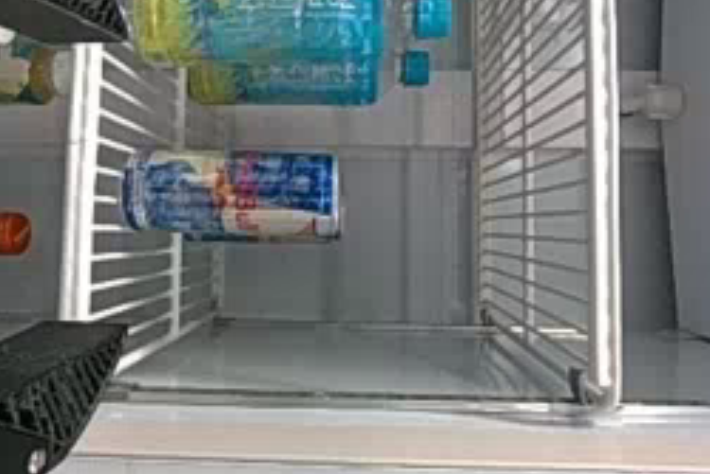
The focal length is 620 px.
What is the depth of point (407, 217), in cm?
67.4
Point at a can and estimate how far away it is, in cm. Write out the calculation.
Location: (234, 194)
Edges: (120, 195), (336, 195)
Span in pixels = 336 - 120 = 216 px
Physical span: about 13.4 cm
Distance from the camera = focal length * physical span / span in pixels = 620 * 13.4 / 216 = 38.5 cm
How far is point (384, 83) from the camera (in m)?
0.53
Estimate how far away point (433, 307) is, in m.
0.67
